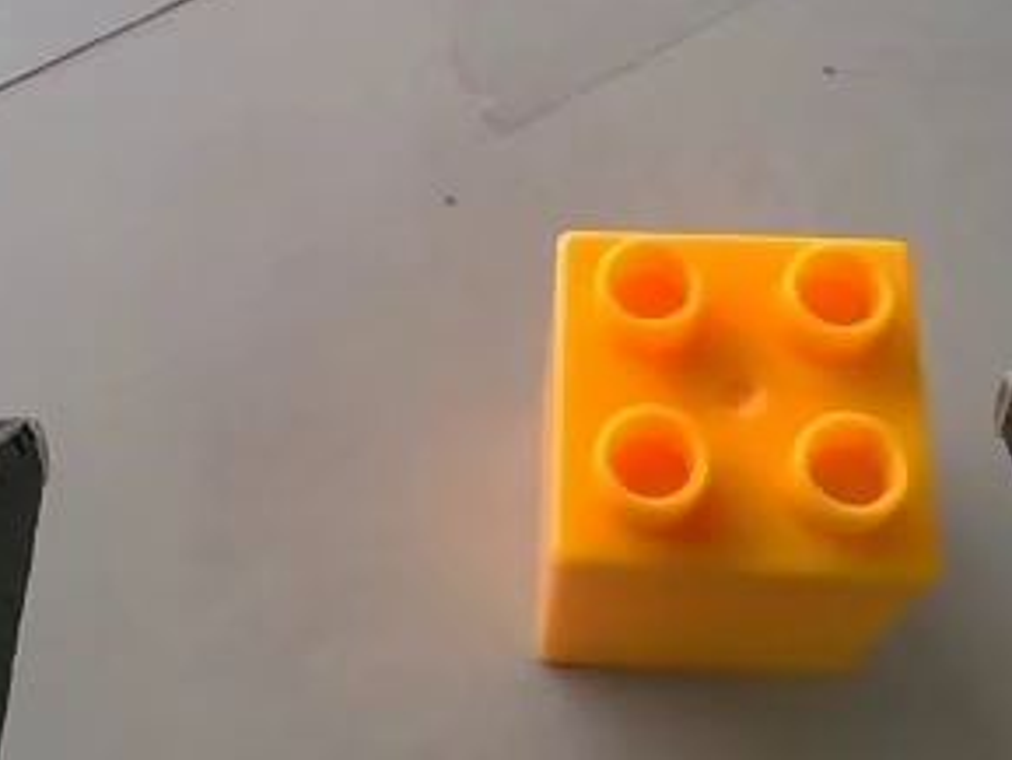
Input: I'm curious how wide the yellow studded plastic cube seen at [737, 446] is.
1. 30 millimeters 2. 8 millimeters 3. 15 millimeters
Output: 1.
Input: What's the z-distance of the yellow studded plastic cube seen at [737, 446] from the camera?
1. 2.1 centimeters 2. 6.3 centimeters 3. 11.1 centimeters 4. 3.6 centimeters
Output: 3.
